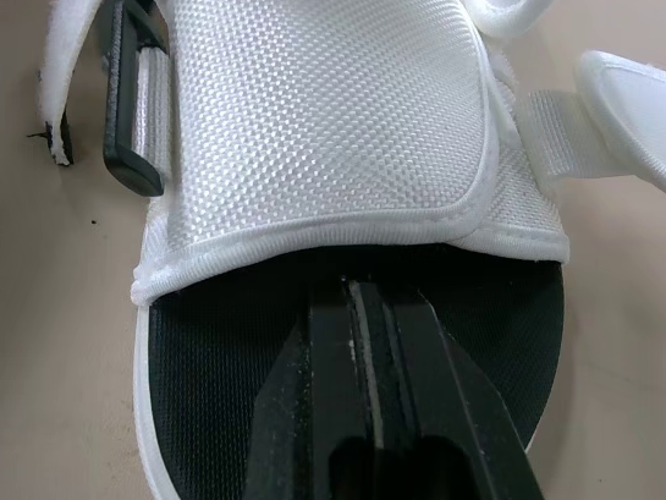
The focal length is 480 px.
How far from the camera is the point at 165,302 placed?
0.092 metres

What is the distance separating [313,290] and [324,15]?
0.059 m

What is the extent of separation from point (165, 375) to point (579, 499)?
10.6 centimetres

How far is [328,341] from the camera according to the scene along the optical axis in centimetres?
6.8

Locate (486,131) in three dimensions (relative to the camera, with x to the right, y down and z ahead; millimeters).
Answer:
(37, -29, 116)

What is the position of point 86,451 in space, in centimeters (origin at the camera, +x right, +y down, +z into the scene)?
(-5.2, 4.3, 9.9)

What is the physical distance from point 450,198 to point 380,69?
3.2cm

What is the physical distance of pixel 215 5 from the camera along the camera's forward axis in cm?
9.5

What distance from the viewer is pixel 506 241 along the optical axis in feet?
0.372

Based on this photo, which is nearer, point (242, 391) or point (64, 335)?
point (242, 391)

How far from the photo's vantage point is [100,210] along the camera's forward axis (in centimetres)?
12.9

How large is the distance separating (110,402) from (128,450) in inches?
0.45

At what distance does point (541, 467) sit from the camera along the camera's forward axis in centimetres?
12.3

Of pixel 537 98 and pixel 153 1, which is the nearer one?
pixel 153 1

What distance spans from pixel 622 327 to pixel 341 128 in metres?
0.121

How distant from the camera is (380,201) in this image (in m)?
0.089

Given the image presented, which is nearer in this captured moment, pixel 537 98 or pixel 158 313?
pixel 158 313

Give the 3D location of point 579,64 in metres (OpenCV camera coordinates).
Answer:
(0.066, -0.050, 0.128)

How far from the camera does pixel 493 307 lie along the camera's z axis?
0.116m

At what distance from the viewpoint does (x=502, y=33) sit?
0.445 feet

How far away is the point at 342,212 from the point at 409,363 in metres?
0.032
